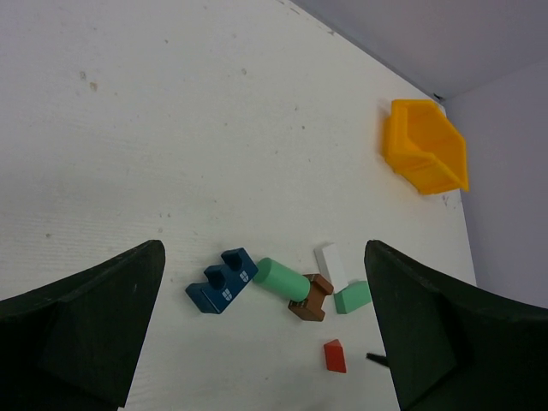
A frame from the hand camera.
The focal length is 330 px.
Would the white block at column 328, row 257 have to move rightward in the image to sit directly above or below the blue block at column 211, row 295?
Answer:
No.
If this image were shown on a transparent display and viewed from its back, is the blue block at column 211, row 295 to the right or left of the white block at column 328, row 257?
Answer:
Right.
